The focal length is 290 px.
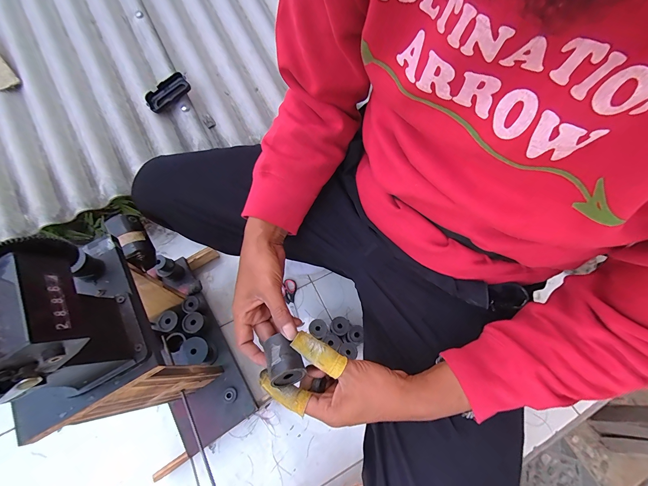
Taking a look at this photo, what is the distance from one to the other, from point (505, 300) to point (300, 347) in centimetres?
28.2

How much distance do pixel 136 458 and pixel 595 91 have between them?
2.912ft

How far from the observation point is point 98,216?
0.724 meters

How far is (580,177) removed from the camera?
20.9 centimetres

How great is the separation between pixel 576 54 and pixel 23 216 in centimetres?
94.0

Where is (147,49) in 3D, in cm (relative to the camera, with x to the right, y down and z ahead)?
(-46.0, -50.4, 74.7)

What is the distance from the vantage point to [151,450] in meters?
0.613

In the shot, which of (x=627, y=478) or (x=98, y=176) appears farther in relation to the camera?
(x=627, y=478)

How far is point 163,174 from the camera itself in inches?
19.55

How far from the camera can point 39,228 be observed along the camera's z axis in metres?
0.621

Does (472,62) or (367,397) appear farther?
(367,397)

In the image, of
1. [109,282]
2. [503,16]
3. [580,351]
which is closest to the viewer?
[503,16]

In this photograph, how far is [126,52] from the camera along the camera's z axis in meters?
0.740

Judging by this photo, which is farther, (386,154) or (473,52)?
(386,154)

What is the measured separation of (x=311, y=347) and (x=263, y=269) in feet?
0.376

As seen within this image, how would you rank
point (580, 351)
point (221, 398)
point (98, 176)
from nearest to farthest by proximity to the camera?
point (580, 351) < point (221, 398) < point (98, 176)

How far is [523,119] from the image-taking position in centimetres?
20.6

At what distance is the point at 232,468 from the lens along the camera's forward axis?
60.4 cm

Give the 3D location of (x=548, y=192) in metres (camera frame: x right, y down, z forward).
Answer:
(0.181, -0.041, 0.231)

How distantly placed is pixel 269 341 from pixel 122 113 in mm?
707

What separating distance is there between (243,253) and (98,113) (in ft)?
2.028

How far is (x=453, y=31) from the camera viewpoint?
19.9cm

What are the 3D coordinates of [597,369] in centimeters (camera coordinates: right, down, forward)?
(26.9, 12.5, 28.2)
